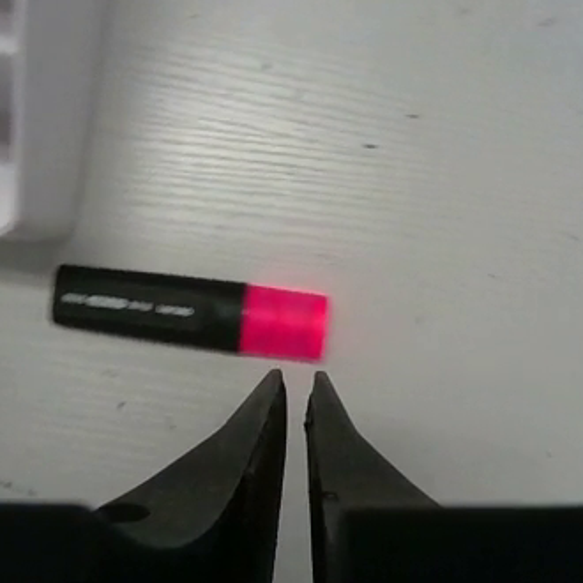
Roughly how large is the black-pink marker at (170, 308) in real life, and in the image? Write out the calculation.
Physical size ≈ 10.4 cm
Edges: (55, 293), (328, 330)
Size in pixels = √((328 - 55)² + (330 - 293)²) = 275 px
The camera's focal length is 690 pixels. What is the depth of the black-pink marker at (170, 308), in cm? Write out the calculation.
Depth = focal length · physical size / size in pixels = 690 · 10.4 / 275 = 26.1 cm
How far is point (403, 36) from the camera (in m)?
0.280
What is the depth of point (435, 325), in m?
0.287
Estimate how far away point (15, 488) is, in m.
0.272
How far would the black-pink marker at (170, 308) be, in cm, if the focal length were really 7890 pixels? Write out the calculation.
Depth = focal length · physical size / size in pixels = 7890 · 10.4 / 275 = 298.4 cm
